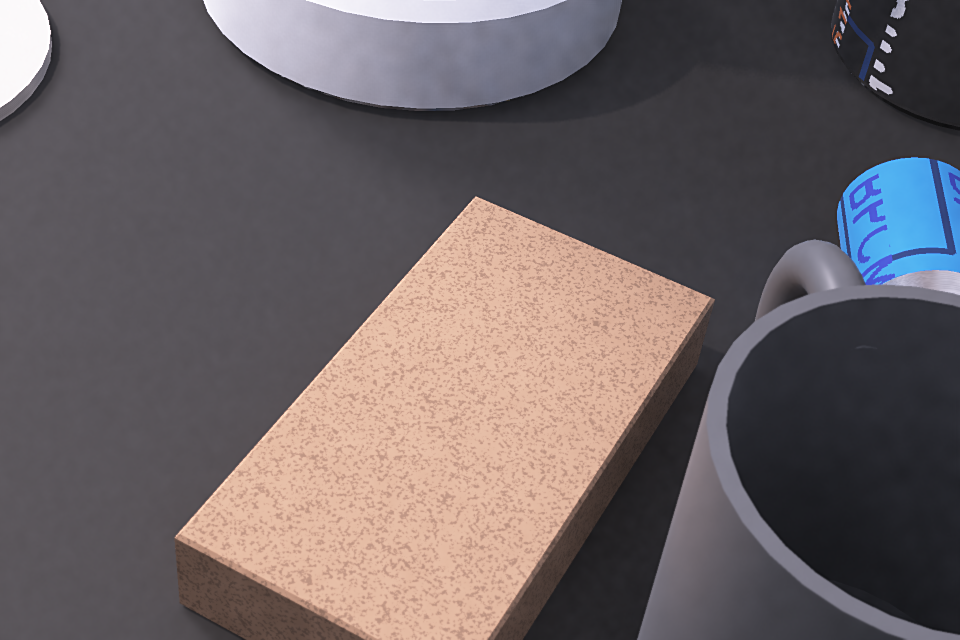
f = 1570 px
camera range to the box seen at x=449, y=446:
0.308 metres
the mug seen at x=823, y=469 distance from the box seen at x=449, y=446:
0.072 metres
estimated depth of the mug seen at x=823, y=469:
0.293 metres
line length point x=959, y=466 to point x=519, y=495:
0.081 metres
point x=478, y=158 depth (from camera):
0.407 metres
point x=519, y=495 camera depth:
0.301 metres
